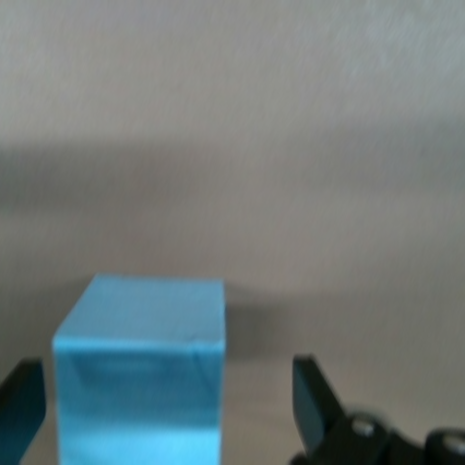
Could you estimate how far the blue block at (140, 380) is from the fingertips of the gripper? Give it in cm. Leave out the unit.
2.3

